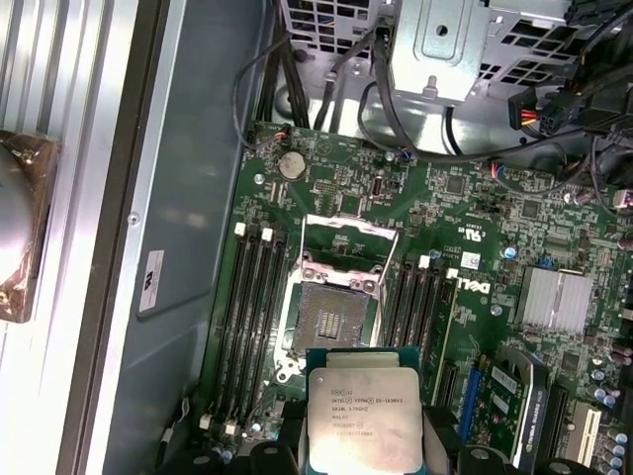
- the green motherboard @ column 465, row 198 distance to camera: 11.5 inches
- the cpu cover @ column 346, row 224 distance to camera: 11.7 inches
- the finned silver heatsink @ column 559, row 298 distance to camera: 11.0 inches
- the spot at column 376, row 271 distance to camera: 11.7 inches
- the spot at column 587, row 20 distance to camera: 8.0 inches
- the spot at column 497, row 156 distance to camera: 11.1 inches
